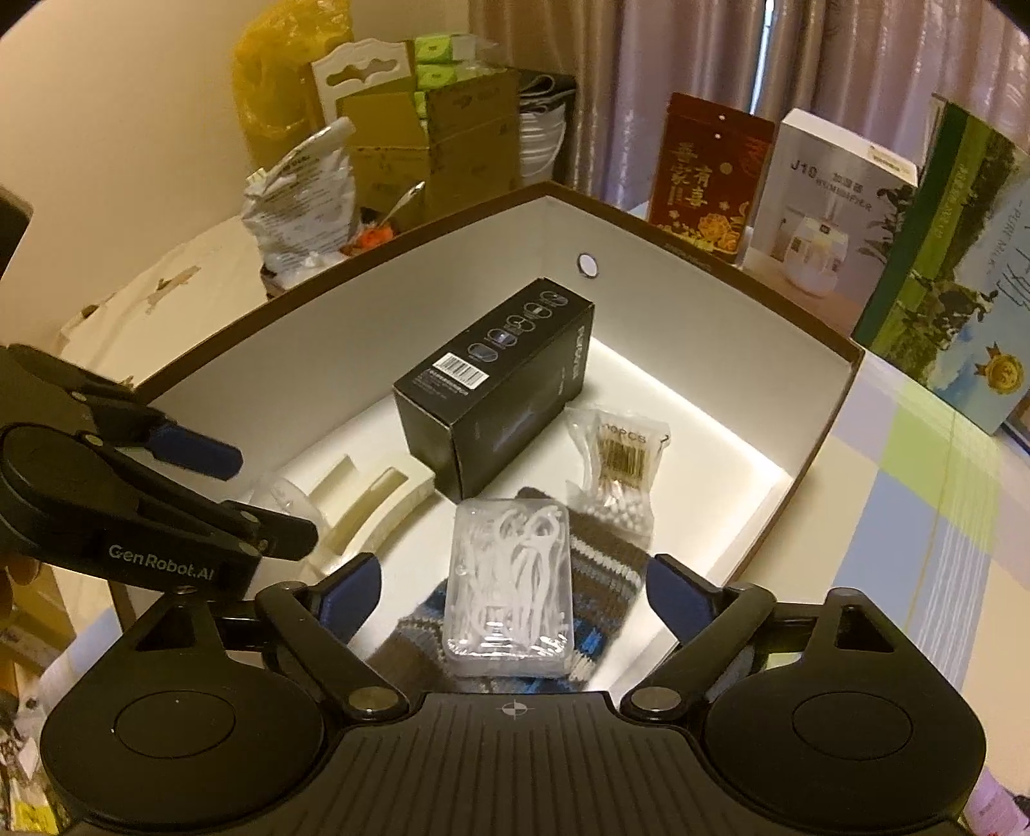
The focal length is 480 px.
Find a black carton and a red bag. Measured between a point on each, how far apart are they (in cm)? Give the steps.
Black carton: pixel (496, 386), depth ≈ 23.7 cm
Red bag: pixel (702, 181), depth ≈ 39.5 cm
Gap across the image ≈ 29.9 cm
Depth gap = 39.5 − 23.7 = 15.8 cm
Distance = √(gap across the image² + depth gap²) = √(29.9² + 15.8²) = 33.8 cm
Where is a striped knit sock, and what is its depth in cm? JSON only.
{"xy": [609, 566], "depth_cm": 24.0}
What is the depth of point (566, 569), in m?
0.212
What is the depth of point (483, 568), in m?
0.217
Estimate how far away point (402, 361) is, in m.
0.323
